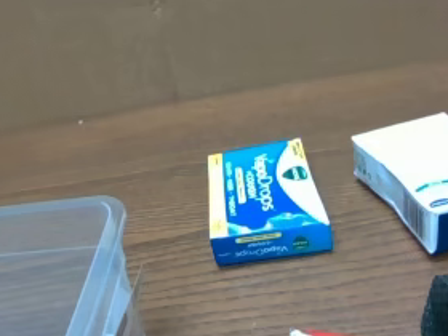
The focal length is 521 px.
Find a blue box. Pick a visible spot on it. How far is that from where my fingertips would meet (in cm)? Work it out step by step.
Where the fingertips would meet: pixel (168, 303), depth ≈ 9.5 cm
Blue box: pixel (269, 203), depth ≈ 37.5 cm
Ahead = object depth - fingertip depth = 37.5 - 9.5 = 28.0 cm
Right of the fingertips ≈ 7.2 cm
Down from the fingertips ≈ 3.1 cm
Distance = √(ahead² + right² + down²) = √(28.0² + 7.2² + 3.1²) = 29.1 cm
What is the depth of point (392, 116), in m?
0.500
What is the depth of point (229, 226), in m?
0.365
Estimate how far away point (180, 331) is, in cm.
32.6
